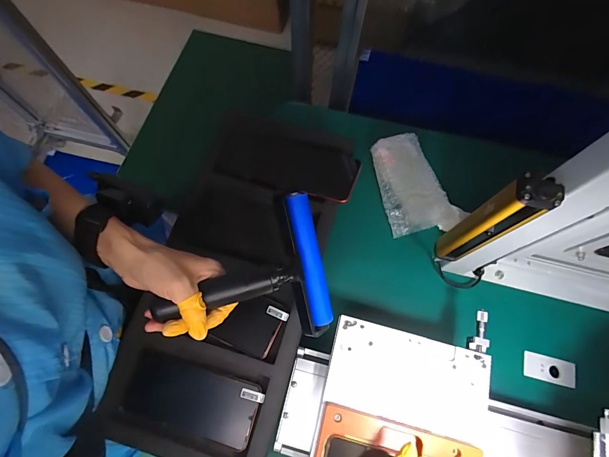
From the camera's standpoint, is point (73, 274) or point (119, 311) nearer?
point (73, 274)

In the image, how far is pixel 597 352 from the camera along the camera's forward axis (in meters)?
0.531

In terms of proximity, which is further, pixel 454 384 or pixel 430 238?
pixel 430 238

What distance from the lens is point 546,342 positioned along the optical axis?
21.30 inches

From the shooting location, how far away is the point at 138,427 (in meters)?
0.390

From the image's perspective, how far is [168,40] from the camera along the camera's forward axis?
1503 millimetres

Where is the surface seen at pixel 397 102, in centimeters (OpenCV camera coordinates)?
(21.1, -28.5, 76.9)

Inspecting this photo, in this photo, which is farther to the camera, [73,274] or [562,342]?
[562,342]

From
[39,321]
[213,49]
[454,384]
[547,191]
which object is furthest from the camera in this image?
[213,49]

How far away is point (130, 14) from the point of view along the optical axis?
1453 mm

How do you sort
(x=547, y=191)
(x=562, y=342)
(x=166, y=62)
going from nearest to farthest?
(x=547, y=191)
(x=562, y=342)
(x=166, y=62)

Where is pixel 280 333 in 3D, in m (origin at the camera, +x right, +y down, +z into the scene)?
(-0.032, 0.138, 0.440)

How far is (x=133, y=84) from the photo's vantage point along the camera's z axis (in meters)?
1.696

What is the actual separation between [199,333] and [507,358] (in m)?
0.485

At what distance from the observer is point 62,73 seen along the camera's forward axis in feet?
2.982

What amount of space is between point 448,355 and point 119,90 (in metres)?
1.576

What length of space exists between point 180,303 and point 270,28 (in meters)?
1.520

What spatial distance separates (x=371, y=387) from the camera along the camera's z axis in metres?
0.419

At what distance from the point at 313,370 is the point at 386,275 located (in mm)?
211

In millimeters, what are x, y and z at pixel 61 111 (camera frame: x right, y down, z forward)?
(-870, -417, 1190)

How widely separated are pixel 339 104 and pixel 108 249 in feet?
2.144

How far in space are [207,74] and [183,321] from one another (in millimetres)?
973

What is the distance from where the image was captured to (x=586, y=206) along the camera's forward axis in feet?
1.043
